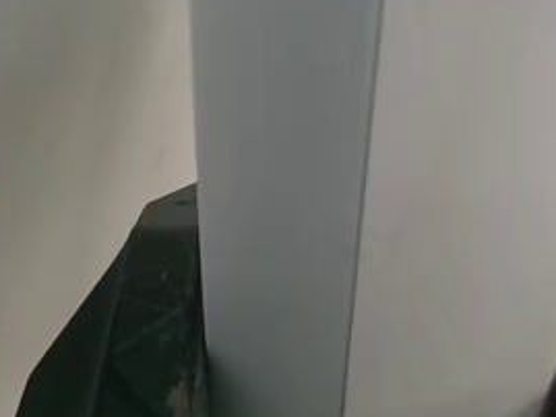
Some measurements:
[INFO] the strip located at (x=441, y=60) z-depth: 4.9 centimeters.
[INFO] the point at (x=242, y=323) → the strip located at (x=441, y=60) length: 2.5 centimeters.
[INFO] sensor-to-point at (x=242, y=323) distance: 6.2 centimeters.
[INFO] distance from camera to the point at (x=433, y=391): 6.1 centimeters.
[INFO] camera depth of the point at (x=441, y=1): 4.8 centimeters.
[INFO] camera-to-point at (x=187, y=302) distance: 6.6 centimeters.
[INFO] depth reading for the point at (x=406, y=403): 6.1 centimeters.
